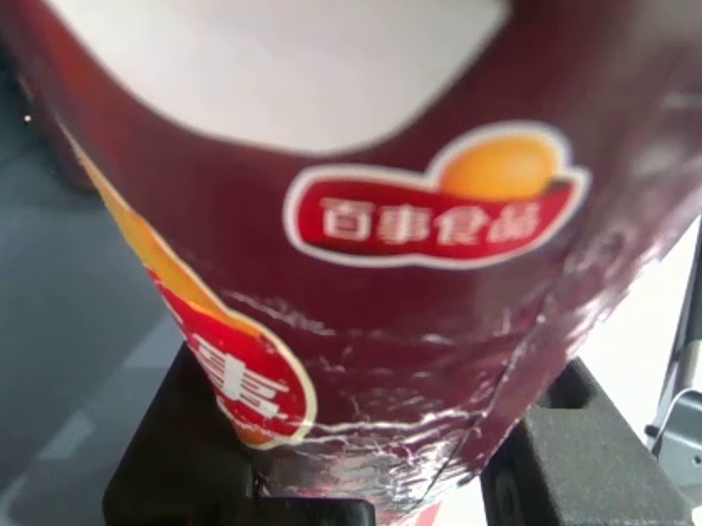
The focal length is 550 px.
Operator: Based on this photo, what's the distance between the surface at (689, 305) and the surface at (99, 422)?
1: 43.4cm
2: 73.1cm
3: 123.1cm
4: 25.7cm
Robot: 1
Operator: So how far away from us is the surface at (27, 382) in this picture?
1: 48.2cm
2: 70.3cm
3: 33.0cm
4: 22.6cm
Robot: 4
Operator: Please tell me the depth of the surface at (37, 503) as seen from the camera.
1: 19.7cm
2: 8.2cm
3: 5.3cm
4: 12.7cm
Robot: 1
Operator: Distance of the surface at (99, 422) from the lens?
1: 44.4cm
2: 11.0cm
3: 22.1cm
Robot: 3
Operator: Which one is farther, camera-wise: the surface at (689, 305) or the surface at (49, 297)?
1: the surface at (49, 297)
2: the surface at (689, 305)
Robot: 2
